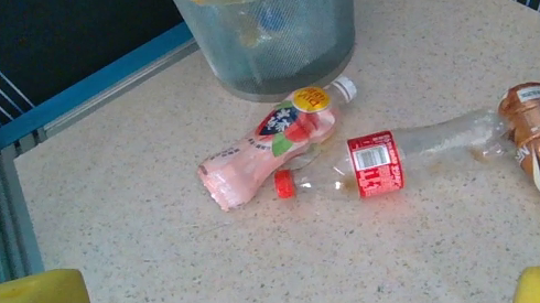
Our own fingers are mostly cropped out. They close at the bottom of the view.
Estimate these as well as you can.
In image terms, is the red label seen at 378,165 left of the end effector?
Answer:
No
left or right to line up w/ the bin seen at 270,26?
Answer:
left
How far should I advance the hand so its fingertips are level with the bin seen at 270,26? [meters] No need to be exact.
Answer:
0.40
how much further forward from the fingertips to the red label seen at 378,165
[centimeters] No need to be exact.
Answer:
30
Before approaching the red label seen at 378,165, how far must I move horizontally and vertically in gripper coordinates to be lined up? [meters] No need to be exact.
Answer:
0.08 right, then 0.15 down
